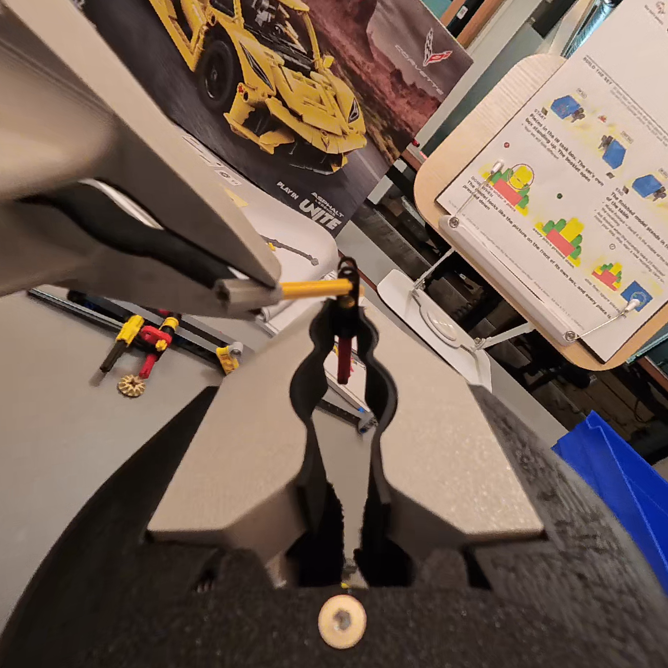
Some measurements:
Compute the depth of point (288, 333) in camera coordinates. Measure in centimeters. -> About 12 centimeters
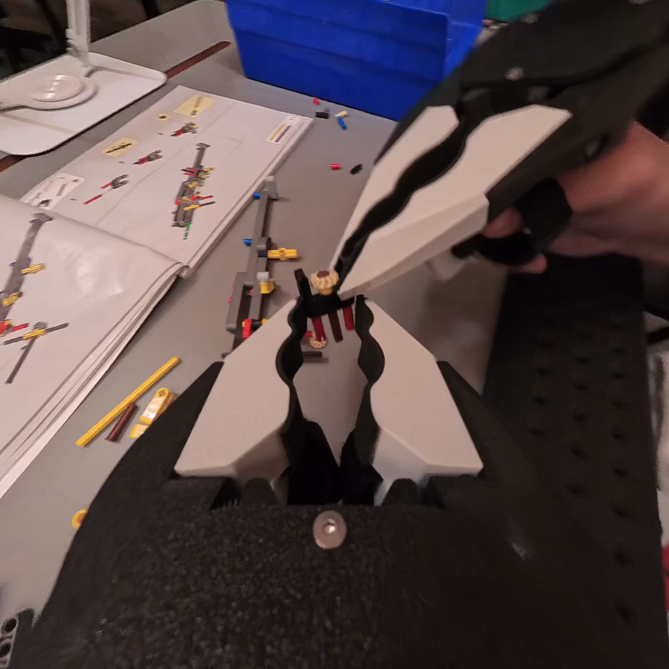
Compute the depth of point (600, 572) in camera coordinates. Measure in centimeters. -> About 14 centimeters
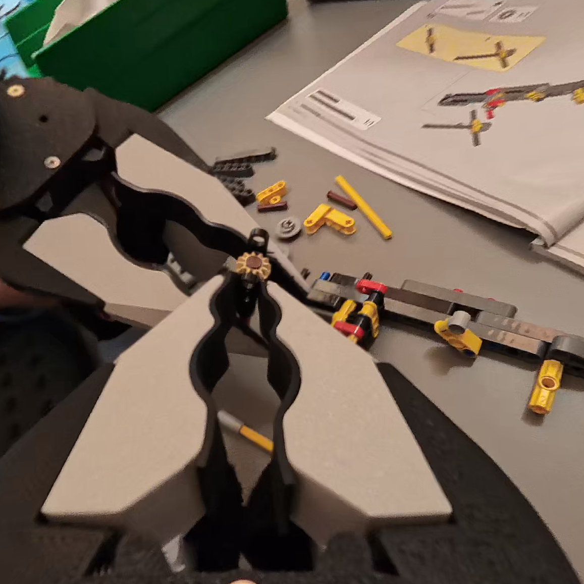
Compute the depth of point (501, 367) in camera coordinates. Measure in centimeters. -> About 20 centimeters
